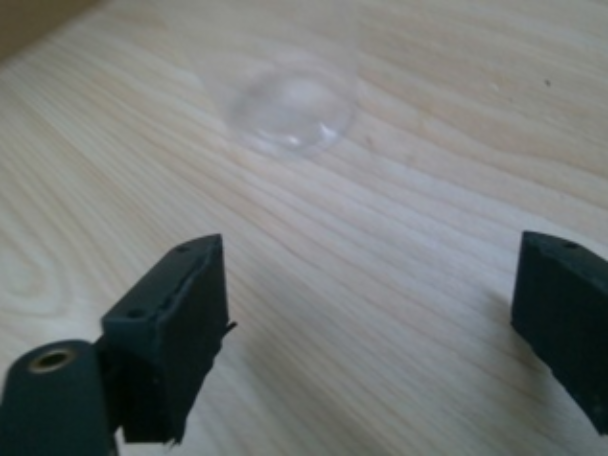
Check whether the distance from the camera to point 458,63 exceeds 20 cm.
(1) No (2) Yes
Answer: (1)
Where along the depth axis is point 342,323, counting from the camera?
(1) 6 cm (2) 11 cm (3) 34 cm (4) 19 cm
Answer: (2)
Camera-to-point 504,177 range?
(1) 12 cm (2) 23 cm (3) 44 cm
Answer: (1)
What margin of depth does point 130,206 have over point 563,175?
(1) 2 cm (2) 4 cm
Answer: (1)
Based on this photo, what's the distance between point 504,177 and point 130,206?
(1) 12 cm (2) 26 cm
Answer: (1)
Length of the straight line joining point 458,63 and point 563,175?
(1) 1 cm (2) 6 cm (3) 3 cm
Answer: (2)
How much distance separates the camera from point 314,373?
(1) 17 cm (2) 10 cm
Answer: (2)
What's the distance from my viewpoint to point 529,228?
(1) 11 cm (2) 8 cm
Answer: (1)
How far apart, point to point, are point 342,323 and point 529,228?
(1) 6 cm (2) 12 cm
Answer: (1)
